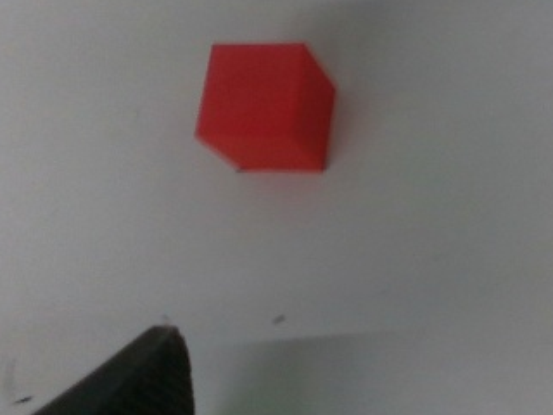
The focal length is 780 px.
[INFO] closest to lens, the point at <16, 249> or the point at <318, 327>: point at <318, 327>
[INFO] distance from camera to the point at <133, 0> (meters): 0.485
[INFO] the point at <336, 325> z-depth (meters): 0.386
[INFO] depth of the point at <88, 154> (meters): 0.465
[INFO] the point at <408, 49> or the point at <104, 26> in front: point at <408, 49>
